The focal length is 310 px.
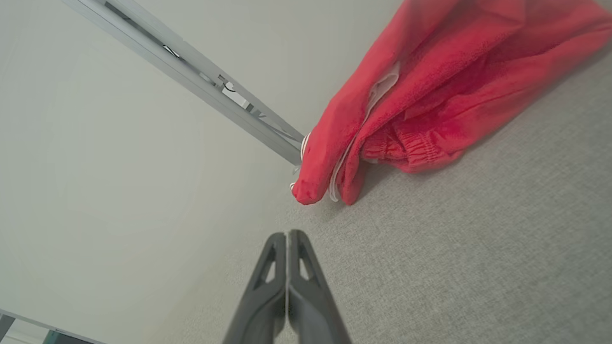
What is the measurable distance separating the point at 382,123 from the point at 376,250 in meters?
0.09

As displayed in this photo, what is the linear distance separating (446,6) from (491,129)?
0.259 ft

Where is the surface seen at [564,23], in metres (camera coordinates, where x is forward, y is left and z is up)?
(0.185, -0.146, 0.084)

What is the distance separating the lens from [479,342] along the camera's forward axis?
145mm

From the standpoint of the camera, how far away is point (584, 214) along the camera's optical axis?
14.2 centimetres

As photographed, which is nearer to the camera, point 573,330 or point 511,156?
point 573,330

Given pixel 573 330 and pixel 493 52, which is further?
pixel 493 52

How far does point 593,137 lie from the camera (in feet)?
0.52

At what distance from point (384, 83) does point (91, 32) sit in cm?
51.1

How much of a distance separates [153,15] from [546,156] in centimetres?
54.5

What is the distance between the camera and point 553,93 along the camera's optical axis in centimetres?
18.9

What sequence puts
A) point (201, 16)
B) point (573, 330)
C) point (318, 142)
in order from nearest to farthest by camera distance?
point (573, 330)
point (318, 142)
point (201, 16)

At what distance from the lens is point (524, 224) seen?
159mm

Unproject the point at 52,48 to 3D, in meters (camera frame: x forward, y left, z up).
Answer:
(0.493, 0.424, 0.208)

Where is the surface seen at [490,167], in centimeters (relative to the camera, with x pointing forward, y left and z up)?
(19.2, -10.9, 0.2)

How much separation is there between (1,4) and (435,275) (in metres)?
0.69

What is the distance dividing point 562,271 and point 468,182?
72 mm

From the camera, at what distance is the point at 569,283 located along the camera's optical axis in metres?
0.13

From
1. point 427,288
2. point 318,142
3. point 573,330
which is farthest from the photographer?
point 318,142

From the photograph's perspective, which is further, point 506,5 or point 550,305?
point 506,5

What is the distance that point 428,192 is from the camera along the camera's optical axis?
0.22 metres

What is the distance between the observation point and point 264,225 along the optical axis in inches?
15.79

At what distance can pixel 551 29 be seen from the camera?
186 mm
